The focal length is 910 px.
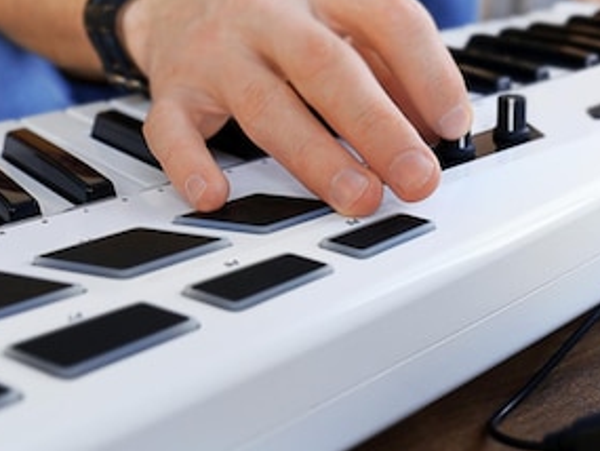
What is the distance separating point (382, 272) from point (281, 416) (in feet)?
0.18

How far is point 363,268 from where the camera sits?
28 centimetres

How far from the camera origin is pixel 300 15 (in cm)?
35

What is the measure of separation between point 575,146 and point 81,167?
0.21 metres

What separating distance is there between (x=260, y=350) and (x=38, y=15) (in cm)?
49

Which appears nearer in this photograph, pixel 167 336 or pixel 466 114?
pixel 167 336

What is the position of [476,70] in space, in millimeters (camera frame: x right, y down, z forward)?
(99, -87, 500)

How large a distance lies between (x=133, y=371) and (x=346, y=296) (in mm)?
66

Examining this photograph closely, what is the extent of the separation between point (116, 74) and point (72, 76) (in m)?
0.21

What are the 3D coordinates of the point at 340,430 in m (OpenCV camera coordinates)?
(0.01, 0.06, 0.26)

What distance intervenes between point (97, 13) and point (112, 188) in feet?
0.66

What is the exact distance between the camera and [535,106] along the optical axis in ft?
1.45

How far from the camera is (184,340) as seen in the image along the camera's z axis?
0.79ft

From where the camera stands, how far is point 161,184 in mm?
373

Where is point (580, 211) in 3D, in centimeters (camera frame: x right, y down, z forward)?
(10, -1, 33)

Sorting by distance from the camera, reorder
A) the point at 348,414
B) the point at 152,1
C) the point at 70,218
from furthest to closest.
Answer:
the point at 152,1, the point at 70,218, the point at 348,414

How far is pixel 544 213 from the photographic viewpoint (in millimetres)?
326

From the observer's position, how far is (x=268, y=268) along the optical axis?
275mm

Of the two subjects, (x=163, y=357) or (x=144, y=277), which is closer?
(x=163, y=357)

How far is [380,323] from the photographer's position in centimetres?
26

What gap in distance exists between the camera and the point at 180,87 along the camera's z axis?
39 cm

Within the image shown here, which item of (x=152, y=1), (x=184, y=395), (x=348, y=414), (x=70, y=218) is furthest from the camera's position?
(x=152, y=1)
